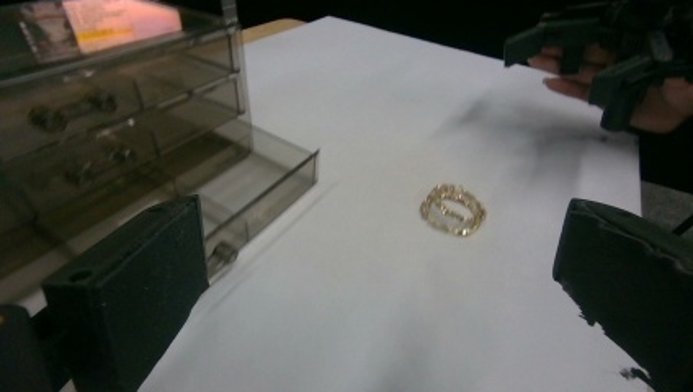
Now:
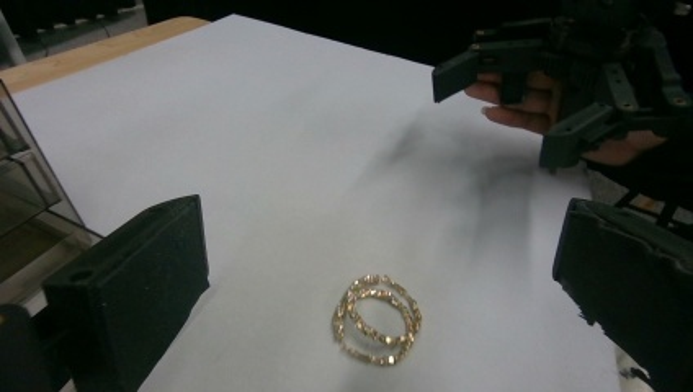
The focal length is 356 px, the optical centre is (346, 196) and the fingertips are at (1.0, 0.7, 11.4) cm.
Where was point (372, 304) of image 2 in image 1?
[450, 201]
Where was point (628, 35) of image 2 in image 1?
[670, 9]
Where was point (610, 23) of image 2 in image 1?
[657, 2]
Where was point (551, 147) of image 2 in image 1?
[597, 87]
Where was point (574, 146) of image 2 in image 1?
[617, 88]
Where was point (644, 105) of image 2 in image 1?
[678, 57]
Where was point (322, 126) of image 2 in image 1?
[406, 96]
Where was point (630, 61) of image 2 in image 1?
[672, 32]
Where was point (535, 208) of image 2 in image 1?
[586, 163]
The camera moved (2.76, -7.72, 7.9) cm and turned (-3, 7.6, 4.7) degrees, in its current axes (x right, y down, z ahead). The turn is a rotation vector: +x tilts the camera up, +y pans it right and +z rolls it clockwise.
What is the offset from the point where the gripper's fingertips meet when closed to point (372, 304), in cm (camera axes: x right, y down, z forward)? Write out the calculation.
Match in image 1: (450, 201)
Lens distortion: small
Corrected for the turn = (450, 201) rotated by (3, -7.6, -4.7) degrees = (400, 176)
Parallax in y = 176 - 304 = -128 px
Pixels from centre = 176 - 196 = -20 px
Depth = (focal length * move down - pixels from centre * move ahead) / parallax = (356 * (-7.72) - (-20) * 7.9) / (-128) = (-2748.32 - (-158)) / (-128) = -2590.32 / (-128) = 20.2 cm
Right of the camera = (x - centre x) * depth / focal length = (372 - 346) * 20.2 / 356 = 1.5 cm
Down from the camera = (y - centre y) * depth / focal length = (304 - 196) * 20.2 / 356 = 6.1 cm
Offset = (right, down, depth) - fingertips = (1.5, 6.1, 20.2) - (1.0, 0.7, 11.4) = (0.5, 5.4, 8.8) cm
Would the fingertips close on that exact spot? no
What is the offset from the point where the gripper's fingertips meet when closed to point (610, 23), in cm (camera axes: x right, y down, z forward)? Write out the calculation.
Match in image 1: (657, 2)
Lens distortion: small
Corrected for the turn = (657, 2) rotated by (3, -7.6, -4.7) degrees = (574, -24)
Parallax in y = -24 - 23 = -47 px
Pixels from centre = -24 - 196 = -220 px
Depth = (focal length * move down - pixels from centre * move ahead) / parallax = (356 * (-7.72) - (-220) * 7.9) / (-47) = (-2748.32 - (-1738)) / (-47) = -1010.32 / (-47) = 21.5 cm
Right of the camera ≈ 16.1 cm
Down from the camera ≈ -10.6 cm
Offset = (right, down, depth) - fingertips = (16.1, -10.6, 21.5) - (1.0, 0.7, 11.4) = (15.1, -11.3, 10.1) cm
Would the fingertips close on that exact spot? no
